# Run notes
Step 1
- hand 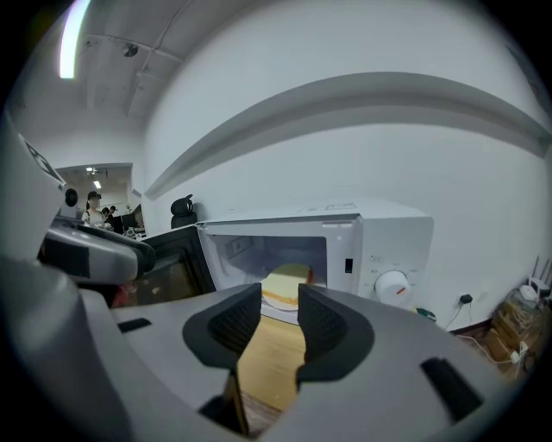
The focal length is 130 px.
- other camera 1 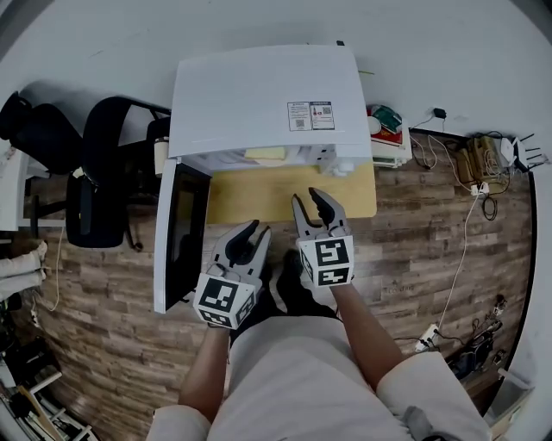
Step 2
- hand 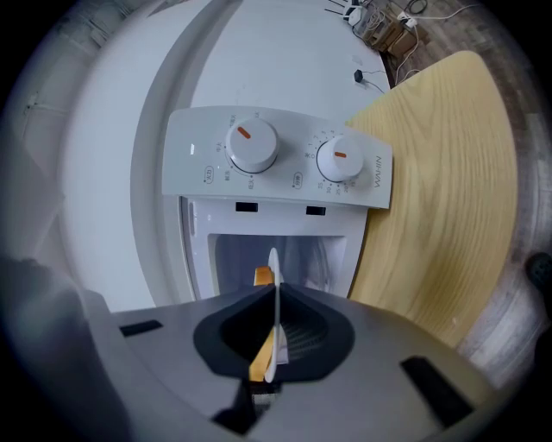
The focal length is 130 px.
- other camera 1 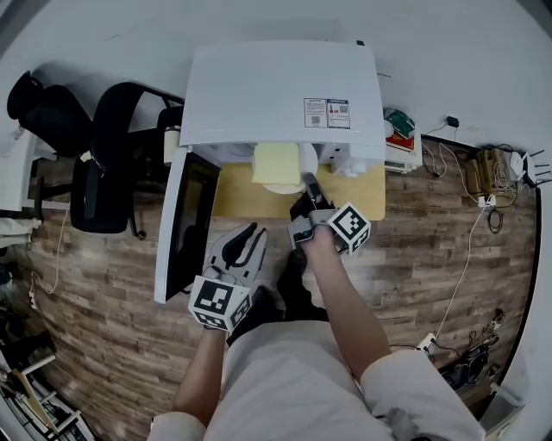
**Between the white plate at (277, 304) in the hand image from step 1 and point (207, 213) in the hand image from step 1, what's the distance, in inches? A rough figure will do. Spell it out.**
Forty-one inches.

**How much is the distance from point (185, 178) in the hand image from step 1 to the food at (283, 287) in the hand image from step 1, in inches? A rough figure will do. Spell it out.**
Fifty-eight inches.

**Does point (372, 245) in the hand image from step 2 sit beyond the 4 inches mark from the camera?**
Yes.

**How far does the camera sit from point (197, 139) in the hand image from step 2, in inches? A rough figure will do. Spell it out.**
Three inches.

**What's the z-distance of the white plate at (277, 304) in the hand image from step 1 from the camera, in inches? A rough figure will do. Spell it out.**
Ten inches.

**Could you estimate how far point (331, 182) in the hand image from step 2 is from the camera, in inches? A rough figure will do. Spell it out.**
Four inches.

